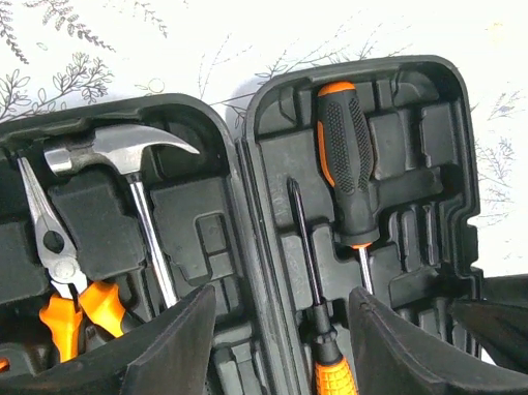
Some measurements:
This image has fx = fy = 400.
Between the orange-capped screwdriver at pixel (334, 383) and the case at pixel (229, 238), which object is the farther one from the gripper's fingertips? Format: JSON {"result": "orange-capped screwdriver"}
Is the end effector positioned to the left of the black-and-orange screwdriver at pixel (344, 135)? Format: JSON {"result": true}
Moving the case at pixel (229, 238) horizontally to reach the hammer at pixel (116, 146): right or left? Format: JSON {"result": "left"}
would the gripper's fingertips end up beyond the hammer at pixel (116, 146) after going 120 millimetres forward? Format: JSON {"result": true}
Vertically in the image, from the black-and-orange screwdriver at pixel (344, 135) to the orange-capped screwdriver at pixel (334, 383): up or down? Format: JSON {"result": "down"}
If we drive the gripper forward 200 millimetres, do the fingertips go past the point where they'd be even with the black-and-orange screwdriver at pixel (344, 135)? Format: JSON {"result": true}
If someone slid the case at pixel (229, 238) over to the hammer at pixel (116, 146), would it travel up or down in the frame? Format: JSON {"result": "up"}
